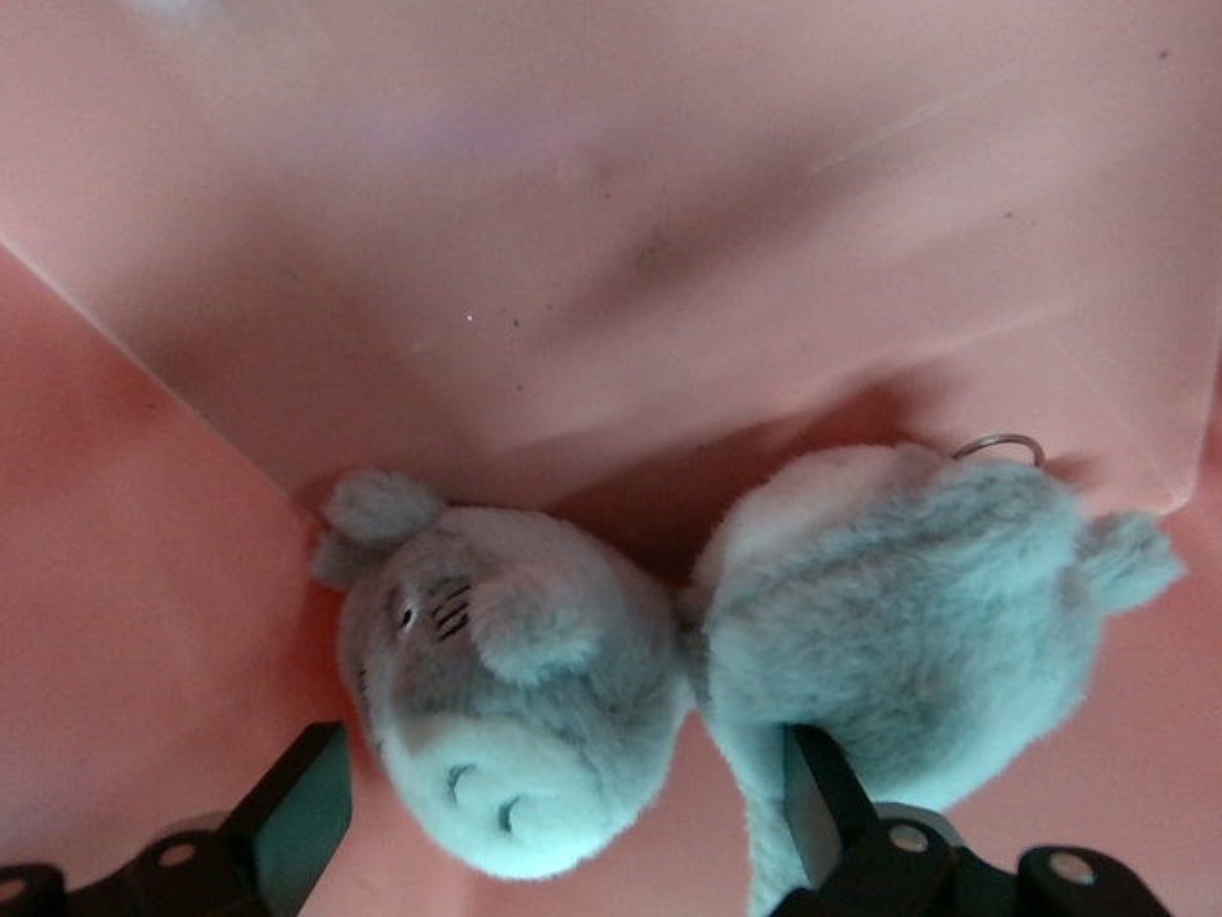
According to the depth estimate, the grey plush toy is fourteen centimetres from the camera.
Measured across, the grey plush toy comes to eight centimetres.
